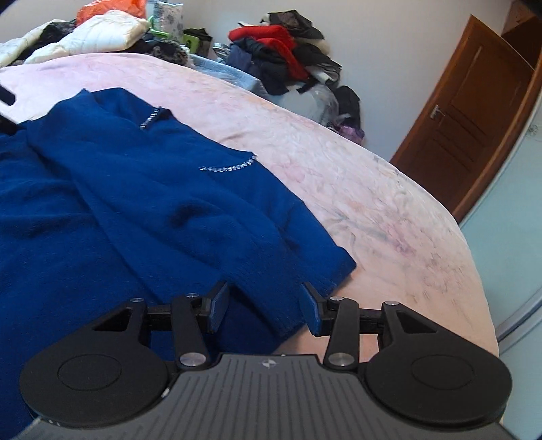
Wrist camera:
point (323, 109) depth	172 cm.
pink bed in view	Yes.
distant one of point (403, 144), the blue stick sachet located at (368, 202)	No blue stick sachet visible.
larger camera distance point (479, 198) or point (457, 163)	Point (457, 163).
